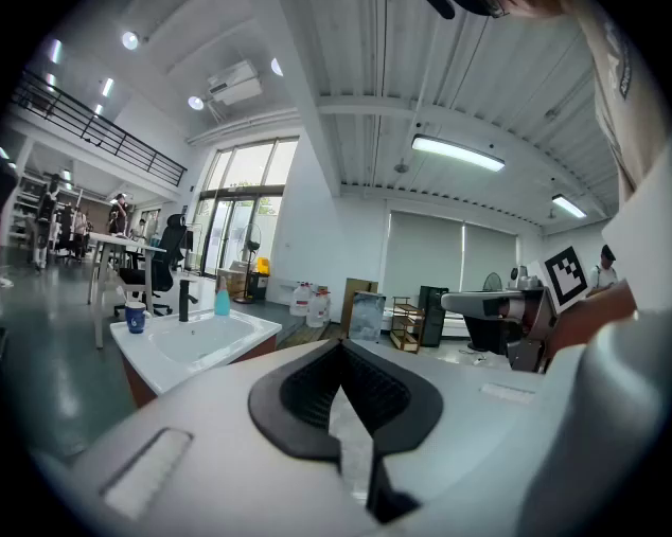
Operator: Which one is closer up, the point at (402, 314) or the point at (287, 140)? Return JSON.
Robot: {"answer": "point at (402, 314)"}
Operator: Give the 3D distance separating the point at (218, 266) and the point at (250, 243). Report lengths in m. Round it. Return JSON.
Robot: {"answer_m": 2.1}
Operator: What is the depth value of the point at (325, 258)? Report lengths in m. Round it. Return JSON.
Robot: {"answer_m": 3.1}
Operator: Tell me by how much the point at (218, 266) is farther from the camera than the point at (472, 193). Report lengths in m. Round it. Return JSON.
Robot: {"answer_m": 1.5}
